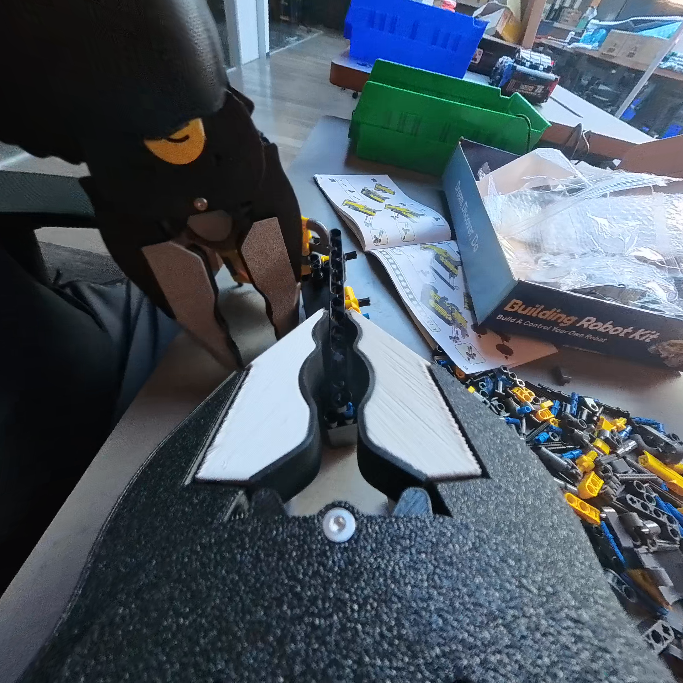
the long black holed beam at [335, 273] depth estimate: 15 cm
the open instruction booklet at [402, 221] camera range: 35 cm
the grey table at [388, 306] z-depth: 28 cm
